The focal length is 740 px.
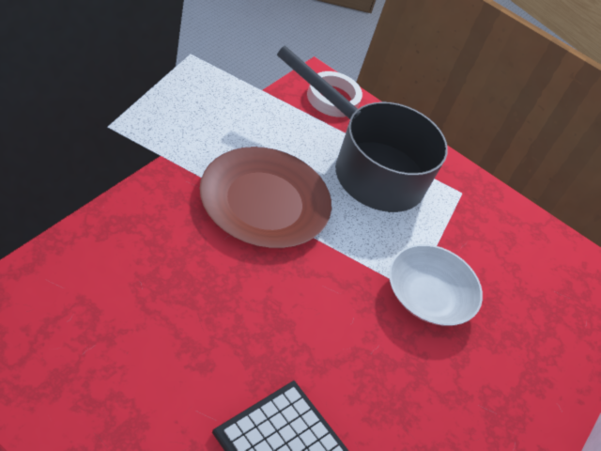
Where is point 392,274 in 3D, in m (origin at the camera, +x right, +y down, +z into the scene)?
(0.138, 0.074, 1.114)

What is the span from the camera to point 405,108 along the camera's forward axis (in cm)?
127.2

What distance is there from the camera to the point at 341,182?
1247mm

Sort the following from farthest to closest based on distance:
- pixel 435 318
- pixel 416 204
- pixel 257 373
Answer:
pixel 416 204 → pixel 435 318 → pixel 257 373

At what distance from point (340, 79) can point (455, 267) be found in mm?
453

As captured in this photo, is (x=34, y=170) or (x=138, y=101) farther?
(x=34, y=170)

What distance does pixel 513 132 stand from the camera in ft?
5.281

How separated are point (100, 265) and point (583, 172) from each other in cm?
103.4

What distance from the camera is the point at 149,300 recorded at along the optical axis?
3.349 feet

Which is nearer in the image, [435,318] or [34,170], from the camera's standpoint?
[435,318]

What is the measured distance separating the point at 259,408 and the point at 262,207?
1.148 ft

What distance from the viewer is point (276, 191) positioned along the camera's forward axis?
1201 millimetres

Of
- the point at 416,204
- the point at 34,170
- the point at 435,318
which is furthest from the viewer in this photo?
the point at 34,170

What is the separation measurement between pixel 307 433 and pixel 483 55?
95.8cm

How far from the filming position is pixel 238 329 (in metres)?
1.023

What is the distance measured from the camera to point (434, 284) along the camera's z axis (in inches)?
45.29

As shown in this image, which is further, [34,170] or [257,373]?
[34,170]

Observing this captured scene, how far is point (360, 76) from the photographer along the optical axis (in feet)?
5.856

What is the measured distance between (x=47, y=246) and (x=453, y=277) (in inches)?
24.01

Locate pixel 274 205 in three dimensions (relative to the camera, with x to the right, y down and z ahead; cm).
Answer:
(-4.1, -3.2, 118.0)

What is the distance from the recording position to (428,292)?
113.7cm

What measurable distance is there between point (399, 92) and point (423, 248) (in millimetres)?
678

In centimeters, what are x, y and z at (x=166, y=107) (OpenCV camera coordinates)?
(-23.1, -20.3, 127.4)
